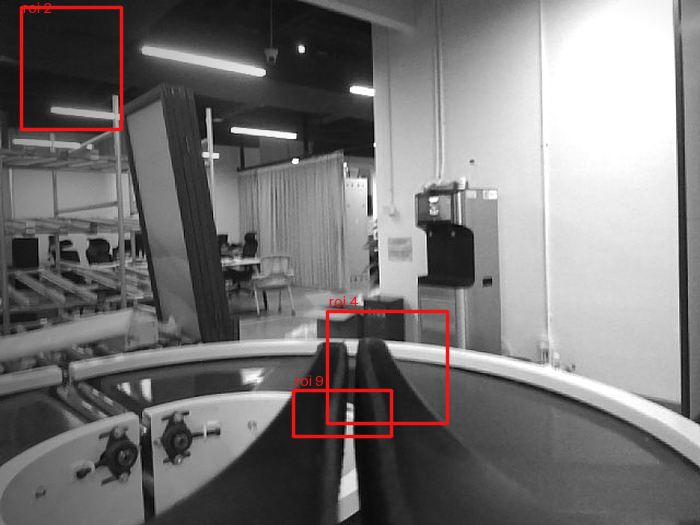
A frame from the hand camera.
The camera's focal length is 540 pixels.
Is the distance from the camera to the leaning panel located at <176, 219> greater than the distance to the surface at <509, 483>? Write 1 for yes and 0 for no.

1

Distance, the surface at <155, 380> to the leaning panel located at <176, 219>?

2.6 feet.

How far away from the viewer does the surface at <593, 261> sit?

11.6 feet.

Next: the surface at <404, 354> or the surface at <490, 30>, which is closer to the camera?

The surface at <404, 354>.

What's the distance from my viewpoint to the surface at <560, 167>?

11.9 feet.

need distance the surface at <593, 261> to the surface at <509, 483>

12.5 feet.

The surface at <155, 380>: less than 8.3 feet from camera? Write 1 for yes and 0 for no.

1

